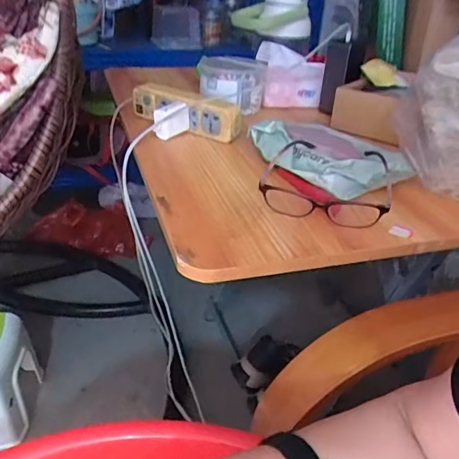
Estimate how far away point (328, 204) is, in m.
0.533
